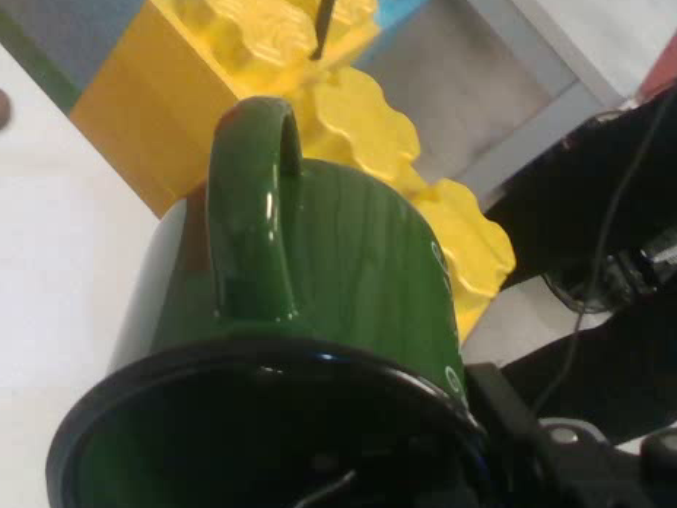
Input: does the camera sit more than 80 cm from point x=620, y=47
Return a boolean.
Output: true
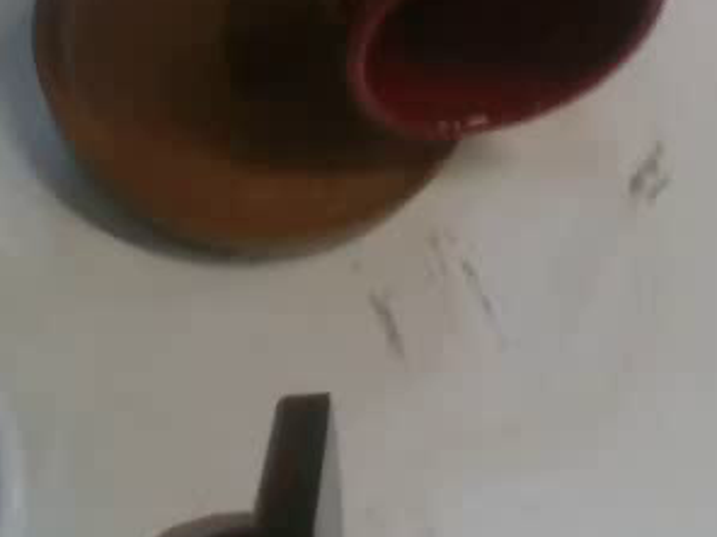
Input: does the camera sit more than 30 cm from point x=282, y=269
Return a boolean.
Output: true
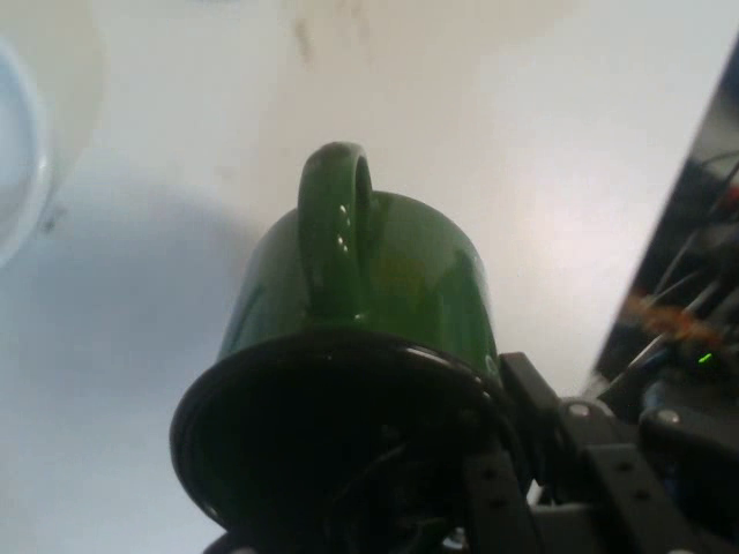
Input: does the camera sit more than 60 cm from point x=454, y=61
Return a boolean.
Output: false
